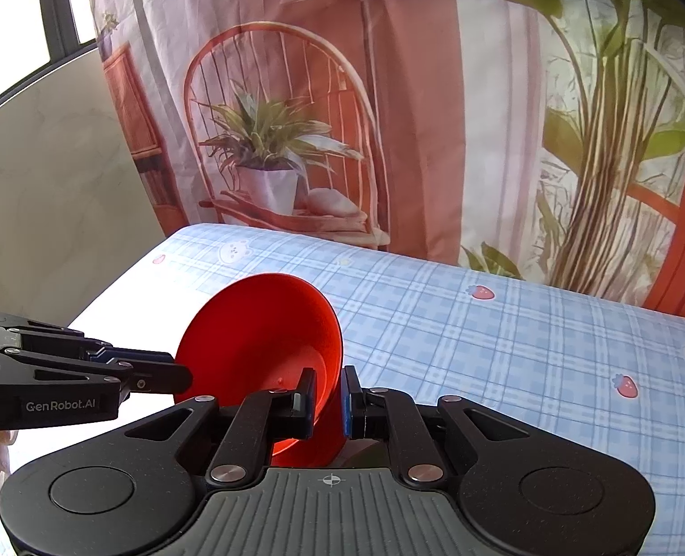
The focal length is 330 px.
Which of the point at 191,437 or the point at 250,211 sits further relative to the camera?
the point at 250,211

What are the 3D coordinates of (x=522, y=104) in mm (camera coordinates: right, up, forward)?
(203, 198, 300)

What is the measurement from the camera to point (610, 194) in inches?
11.56

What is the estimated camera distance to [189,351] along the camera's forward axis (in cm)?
18.3

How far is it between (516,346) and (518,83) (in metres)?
0.281

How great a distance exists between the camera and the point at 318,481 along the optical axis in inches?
2.07

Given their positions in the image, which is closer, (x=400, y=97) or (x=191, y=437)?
(x=191, y=437)

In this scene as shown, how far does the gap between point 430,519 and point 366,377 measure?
24.3 cm

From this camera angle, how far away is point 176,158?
68.6cm

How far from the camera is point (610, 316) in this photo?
0.939ft

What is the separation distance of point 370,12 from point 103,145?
37.27 inches

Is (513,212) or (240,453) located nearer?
(240,453)

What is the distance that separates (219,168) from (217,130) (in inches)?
3.51

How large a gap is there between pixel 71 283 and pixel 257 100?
0.912 metres

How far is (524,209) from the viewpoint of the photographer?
379 millimetres

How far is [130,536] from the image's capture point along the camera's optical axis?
0.032m

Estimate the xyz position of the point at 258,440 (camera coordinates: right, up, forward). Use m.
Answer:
(-0.018, -0.035, 0.066)

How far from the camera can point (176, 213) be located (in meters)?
0.835

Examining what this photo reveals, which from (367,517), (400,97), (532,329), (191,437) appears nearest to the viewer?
(367,517)

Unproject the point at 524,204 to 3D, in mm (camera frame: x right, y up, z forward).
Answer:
(231, 96, 376)

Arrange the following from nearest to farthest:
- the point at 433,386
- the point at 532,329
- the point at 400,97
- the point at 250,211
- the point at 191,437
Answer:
the point at 191,437 < the point at 433,386 < the point at 532,329 < the point at 400,97 < the point at 250,211

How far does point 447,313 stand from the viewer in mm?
329

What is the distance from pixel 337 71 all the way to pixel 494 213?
0.280 meters
